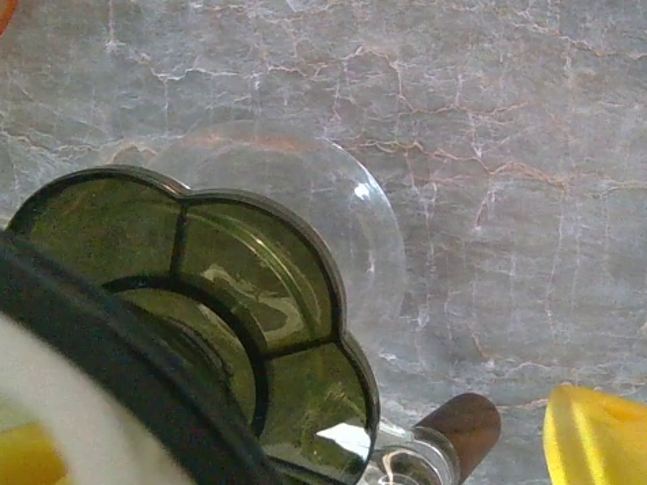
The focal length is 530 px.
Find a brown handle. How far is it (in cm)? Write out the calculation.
Position in the image: (458, 427)
Opposite edges: (447, 403), (484, 456)
Span in pixels = sqrt((484 - 447)^2 + (456 - 403)^2) = 65 px
Physical span: about 2.0 cm
Depth = focal length * physical span / span in pixels = 530 * 2.0 / 65 = 16.3 cm
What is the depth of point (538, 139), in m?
0.216
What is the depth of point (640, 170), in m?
0.216
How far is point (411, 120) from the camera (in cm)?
21.8
